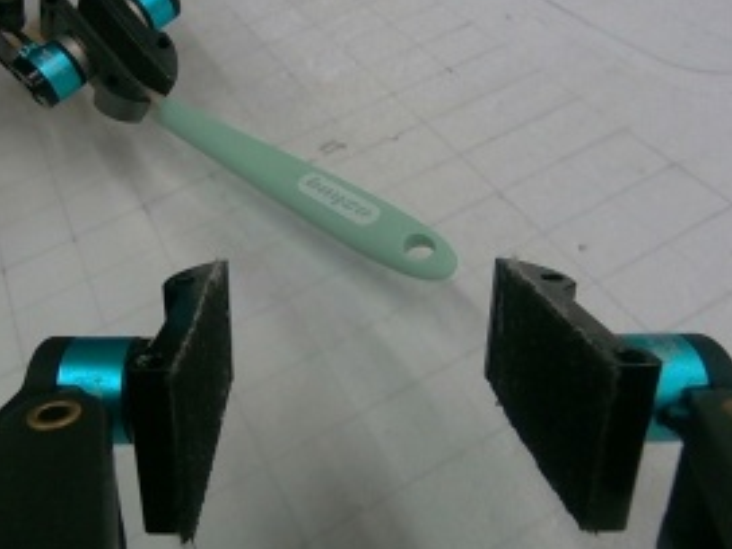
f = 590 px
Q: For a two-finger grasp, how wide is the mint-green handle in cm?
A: About 1.2 cm
